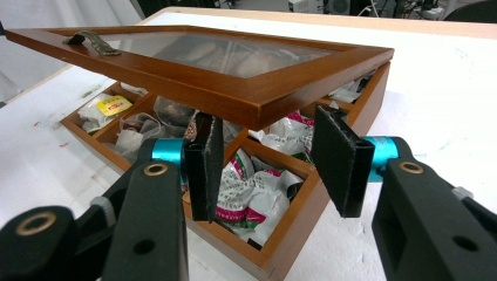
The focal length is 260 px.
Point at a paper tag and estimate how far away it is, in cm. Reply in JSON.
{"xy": [114, 104], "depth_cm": 25.8}
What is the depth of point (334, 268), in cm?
16.3
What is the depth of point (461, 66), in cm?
26.4
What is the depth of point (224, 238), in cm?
13.9
